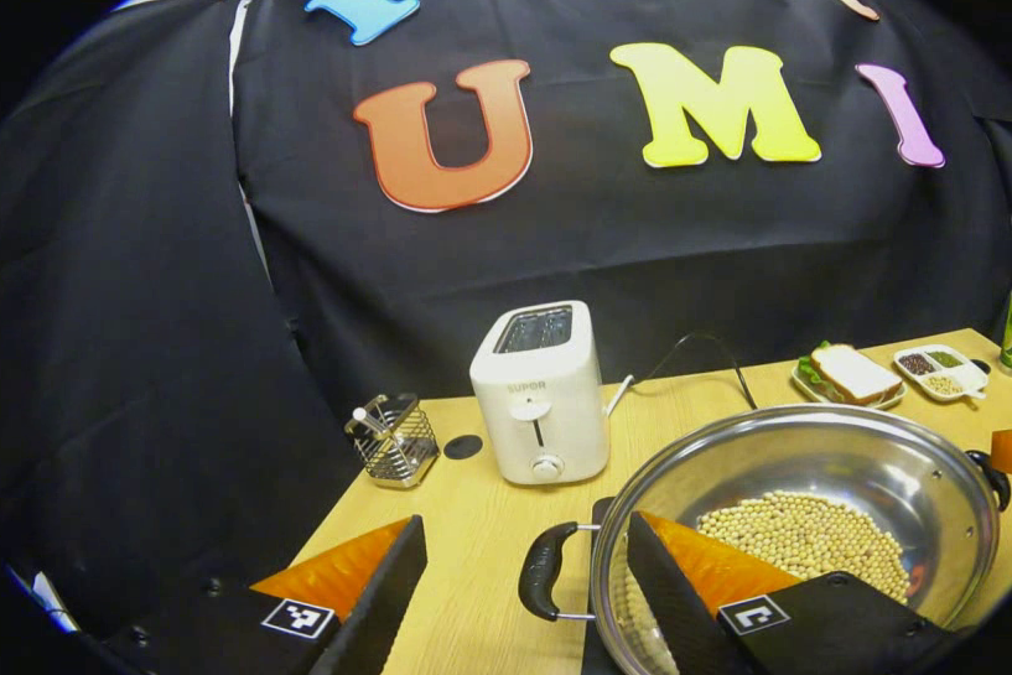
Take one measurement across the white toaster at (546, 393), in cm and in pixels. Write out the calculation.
Real size ≈ 11.2 cm
Edges: (480, 405), (599, 385)
Size in pixels = √((599 - 480)² + (405 - 385)²) = 121 px
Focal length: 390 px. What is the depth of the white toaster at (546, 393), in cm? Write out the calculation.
Depth = focal length · real size / size in pixels = 390 · 11.2 / 121 = 36.1 cm
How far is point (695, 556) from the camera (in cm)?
10.5
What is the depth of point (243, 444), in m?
0.542
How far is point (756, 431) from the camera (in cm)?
25.1
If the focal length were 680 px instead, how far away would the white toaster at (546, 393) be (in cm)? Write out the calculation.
Depth = focal length · real size / size in pixels = 680 · 11.2 / 121 = 62.9 cm
